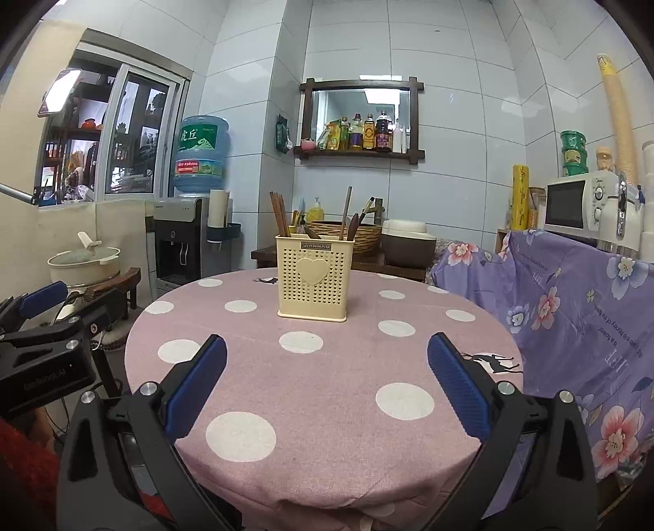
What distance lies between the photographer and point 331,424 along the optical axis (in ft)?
0.730

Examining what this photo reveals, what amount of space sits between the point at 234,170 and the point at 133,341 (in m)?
1.091

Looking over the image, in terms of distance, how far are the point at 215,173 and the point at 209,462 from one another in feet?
3.946

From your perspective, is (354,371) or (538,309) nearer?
(354,371)

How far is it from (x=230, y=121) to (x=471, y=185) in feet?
4.688

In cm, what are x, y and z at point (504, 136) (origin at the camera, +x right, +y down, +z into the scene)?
(110.4, -79.3, 112.1)

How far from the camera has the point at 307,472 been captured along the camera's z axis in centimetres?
16.0

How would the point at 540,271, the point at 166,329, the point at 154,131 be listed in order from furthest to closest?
the point at 154,131 > the point at 540,271 > the point at 166,329

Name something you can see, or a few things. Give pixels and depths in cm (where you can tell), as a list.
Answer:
- metal rod [346, 210]
- pink tablecloth [327, 409]: 24.6 cm

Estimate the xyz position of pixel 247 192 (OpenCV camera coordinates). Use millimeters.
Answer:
(-403, -364, 1199)

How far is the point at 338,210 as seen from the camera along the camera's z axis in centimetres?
150.5

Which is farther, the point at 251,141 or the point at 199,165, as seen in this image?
the point at 251,141

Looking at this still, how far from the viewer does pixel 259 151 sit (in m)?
1.140

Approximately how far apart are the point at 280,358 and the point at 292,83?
62.08 inches

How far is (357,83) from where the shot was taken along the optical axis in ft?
4.129

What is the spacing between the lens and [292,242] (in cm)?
44.8

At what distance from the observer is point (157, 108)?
3.100ft

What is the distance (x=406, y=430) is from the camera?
20.9 cm
